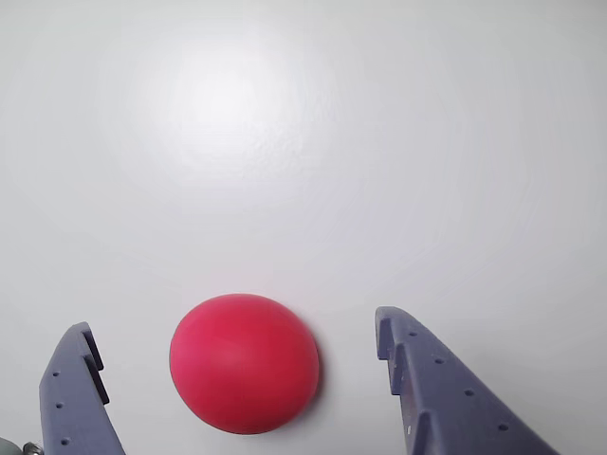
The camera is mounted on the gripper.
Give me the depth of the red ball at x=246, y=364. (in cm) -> The depth is 19.0 cm.
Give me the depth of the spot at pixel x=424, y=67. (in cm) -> The depth is 24.9 cm.
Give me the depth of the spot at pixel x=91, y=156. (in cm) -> The depth is 24.2 cm.
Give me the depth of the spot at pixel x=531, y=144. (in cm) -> The depth is 25.0 cm.
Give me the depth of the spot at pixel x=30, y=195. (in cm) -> The depth is 24.0 cm.
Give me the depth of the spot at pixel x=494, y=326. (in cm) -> The depth is 24.7 cm.
